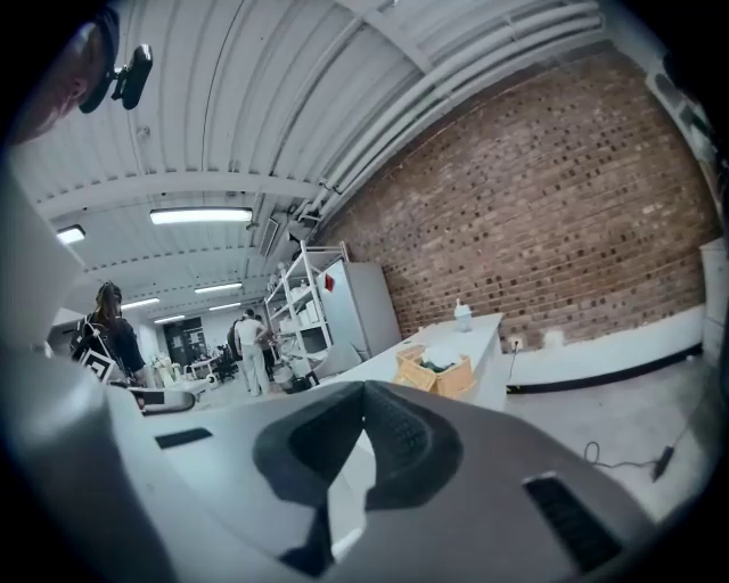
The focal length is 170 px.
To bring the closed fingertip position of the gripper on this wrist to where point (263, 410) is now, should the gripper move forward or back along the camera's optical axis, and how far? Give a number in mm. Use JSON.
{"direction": "back", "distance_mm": 39}

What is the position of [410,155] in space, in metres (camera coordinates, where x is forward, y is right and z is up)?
(1.458, 0.466, 1.426)

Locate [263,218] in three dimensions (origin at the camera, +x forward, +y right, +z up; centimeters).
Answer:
(249.4, -169.9, 126.8)

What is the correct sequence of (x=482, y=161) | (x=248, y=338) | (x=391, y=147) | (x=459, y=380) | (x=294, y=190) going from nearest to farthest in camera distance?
(x=459, y=380) → (x=482, y=161) → (x=391, y=147) → (x=294, y=190) → (x=248, y=338)

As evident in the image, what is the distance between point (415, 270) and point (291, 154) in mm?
1930

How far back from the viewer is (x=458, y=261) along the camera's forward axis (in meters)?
1.349

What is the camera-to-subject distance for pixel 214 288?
339.8 centimetres

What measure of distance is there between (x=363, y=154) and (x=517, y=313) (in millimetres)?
2093

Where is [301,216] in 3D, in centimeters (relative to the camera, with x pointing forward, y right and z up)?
(231.8, -94.2, 113.2)

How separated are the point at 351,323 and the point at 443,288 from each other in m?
0.905

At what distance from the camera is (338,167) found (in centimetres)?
158.8

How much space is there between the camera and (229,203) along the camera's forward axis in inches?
72.48

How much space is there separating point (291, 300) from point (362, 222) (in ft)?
5.199

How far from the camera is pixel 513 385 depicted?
3.471ft

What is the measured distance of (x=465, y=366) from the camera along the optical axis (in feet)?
1.394

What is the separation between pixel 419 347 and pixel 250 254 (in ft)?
12.661

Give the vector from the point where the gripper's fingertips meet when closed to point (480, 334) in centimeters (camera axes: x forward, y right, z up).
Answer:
(70.5, 62.4, -16.5)

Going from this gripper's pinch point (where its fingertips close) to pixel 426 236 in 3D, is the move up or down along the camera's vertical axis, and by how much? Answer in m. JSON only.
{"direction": "up", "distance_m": 0.597}

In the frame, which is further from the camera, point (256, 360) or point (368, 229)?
point (256, 360)

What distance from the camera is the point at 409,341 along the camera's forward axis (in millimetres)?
1150

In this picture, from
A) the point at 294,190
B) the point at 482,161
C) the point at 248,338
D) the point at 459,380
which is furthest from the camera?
the point at 248,338

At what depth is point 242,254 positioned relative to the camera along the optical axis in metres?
3.104

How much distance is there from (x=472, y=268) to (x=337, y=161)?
6.716 ft

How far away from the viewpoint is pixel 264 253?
3043 millimetres

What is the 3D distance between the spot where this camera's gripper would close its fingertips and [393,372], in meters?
0.700

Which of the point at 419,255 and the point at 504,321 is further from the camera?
the point at 419,255
